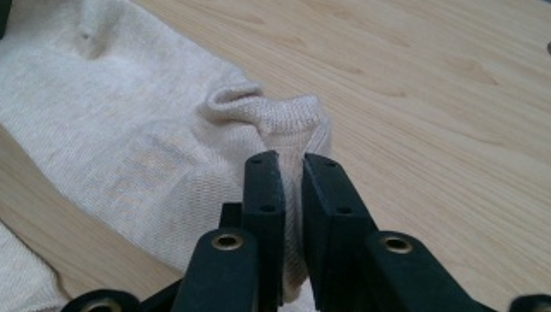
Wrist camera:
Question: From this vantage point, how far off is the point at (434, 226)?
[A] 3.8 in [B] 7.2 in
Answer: [B]

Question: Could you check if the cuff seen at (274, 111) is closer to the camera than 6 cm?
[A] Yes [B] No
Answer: [B]

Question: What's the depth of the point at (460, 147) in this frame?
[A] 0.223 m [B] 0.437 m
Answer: [A]

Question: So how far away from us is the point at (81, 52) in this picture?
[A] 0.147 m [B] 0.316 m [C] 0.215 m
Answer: [A]

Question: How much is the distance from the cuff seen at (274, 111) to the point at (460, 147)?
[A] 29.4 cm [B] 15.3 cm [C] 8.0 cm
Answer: [B]

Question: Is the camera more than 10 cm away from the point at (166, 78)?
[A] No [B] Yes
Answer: [B]

